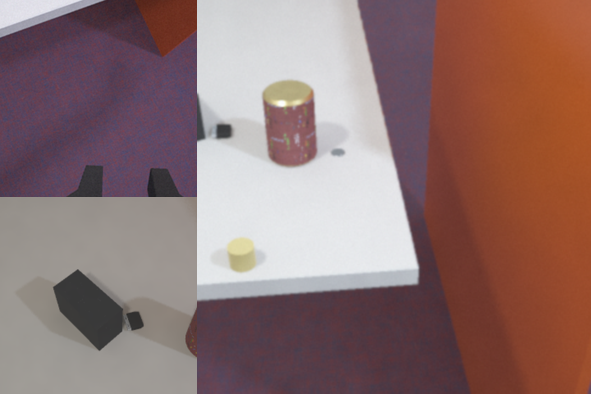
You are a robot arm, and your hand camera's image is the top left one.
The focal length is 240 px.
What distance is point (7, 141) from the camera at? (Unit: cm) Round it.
118cm
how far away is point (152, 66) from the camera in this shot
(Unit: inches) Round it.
53in
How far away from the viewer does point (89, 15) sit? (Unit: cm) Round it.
133cm
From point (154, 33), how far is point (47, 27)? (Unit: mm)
573mm
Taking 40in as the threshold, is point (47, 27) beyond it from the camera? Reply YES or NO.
YES
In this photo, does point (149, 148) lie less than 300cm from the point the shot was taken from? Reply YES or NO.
YES
